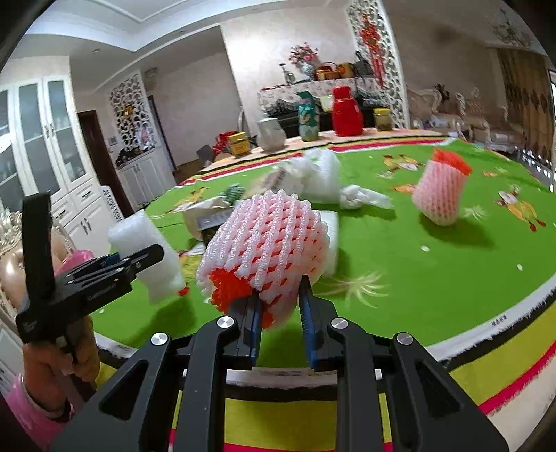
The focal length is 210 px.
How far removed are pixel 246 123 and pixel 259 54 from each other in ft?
3.399

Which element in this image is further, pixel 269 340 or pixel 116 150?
pixel 116 150

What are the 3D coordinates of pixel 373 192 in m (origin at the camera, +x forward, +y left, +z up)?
(0.304, -0.143, 0.057)

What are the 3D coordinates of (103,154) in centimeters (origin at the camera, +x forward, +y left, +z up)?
(237.7, 279.4, 119.0)

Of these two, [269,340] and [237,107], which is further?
[237,107]

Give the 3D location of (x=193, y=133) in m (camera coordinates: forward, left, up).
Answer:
(3.658, 1.689, 1.886)

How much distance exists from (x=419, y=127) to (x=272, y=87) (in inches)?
73.64

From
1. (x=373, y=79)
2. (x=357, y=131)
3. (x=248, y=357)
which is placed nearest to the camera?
(x=248, y=357)

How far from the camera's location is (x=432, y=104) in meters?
2.281

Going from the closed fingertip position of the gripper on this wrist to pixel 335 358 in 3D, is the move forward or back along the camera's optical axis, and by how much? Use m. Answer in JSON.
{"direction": "back", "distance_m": 0.066}

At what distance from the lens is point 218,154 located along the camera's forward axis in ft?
11.358

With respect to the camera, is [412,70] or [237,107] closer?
[412,70]

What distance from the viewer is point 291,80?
7.614 feet

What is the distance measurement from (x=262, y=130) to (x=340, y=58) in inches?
98.13

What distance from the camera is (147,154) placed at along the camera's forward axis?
2735 mm

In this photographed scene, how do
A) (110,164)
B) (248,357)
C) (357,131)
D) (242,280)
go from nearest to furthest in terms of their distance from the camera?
1. (248,357)
2. (242,280)
3. (357,131)
4. (110,164)

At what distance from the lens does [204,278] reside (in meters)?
0.120

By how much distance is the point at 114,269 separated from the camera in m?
0.141

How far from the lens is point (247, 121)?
8.603 ft

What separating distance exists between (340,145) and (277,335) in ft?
2.355

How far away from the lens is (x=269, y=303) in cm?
10.5

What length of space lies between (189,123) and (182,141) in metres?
0.389

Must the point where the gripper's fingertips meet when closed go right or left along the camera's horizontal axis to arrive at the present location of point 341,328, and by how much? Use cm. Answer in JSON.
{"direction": "right", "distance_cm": 2.2}

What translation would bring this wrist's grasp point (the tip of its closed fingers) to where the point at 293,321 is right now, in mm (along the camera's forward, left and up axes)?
(59, -12, -50)

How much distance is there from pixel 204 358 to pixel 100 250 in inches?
83.39

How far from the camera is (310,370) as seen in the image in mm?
140

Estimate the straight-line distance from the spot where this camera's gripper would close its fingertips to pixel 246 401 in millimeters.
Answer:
104
